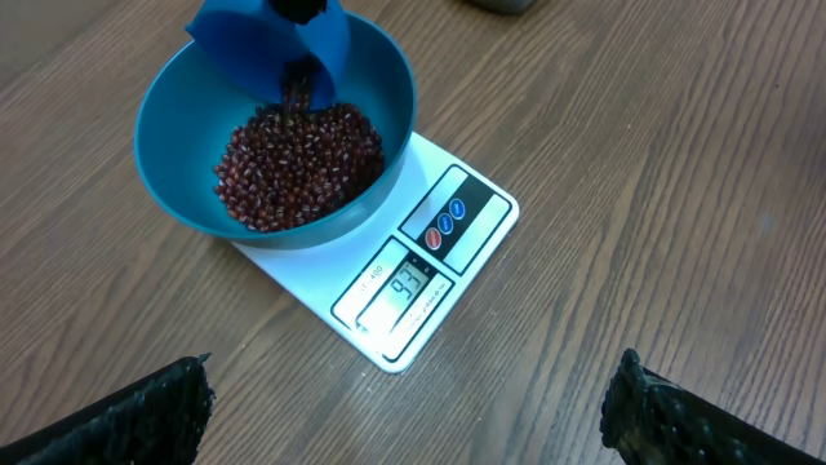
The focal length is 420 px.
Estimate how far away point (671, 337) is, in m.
0.278
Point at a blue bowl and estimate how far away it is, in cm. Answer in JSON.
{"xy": [196, 105], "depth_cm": 28.5}
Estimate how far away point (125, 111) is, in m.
0.384
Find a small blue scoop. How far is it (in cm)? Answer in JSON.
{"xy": [248, 38], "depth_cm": 26.1}
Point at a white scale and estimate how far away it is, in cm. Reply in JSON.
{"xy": [382, 279], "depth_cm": 28.5}
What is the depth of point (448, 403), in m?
0.270
